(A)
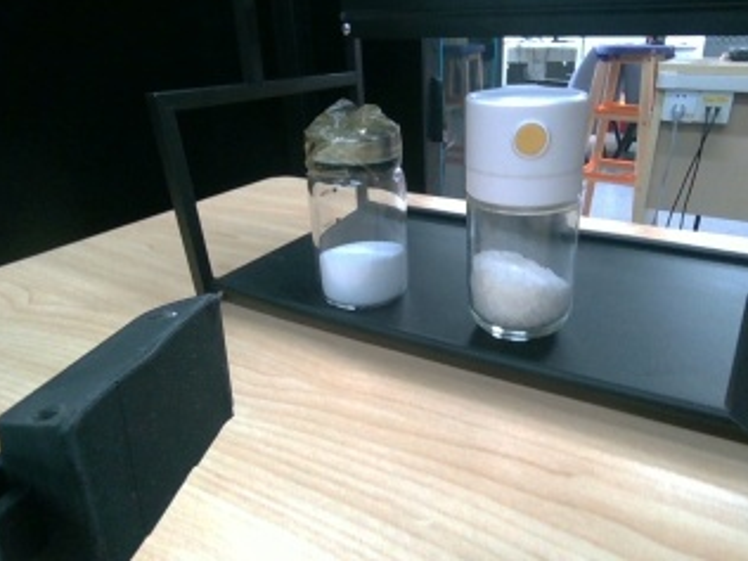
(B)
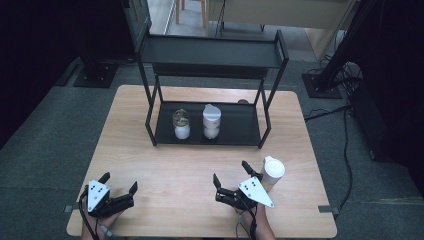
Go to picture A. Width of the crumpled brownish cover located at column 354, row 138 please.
5.2 cm
